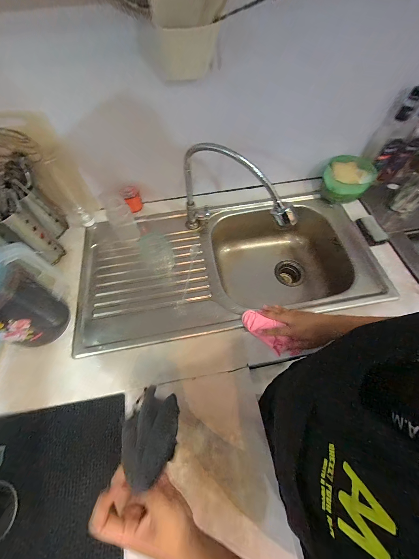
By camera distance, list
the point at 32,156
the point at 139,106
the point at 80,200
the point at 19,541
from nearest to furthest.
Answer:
the point at 19,541, the point at 32,156, the point at 139,106, the point at 80,200

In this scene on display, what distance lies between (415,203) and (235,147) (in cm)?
57.2

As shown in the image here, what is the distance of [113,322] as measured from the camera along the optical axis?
585mm

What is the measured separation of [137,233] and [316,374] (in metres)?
0.641

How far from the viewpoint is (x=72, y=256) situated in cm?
68.8

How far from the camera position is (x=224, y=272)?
0.825m

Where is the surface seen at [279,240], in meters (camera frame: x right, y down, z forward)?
(0.268, -0.150, 0.862)

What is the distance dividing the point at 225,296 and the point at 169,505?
1.382ft

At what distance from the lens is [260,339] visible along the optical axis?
0.553 m

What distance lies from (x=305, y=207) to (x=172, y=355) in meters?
0.639

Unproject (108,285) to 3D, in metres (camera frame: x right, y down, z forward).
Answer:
(-0.285, 0.018, 0.638)

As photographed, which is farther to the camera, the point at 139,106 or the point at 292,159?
the point at 292,159

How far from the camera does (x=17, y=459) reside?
468 mm

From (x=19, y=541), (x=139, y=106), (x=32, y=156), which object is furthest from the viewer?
(x=139, y=106)

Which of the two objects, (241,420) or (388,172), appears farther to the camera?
(388,172)

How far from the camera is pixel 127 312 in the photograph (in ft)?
1.963

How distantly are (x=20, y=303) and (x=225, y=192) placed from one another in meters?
0.658

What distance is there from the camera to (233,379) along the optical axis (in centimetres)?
52.4

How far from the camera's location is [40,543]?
1.389 ft

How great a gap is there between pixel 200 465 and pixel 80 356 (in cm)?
35.8

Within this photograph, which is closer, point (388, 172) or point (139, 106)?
point (139, 106)

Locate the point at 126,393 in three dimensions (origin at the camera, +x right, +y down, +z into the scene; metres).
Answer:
(-0.184, 0.253, 0.502)

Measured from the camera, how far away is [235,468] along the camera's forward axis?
0.445 m
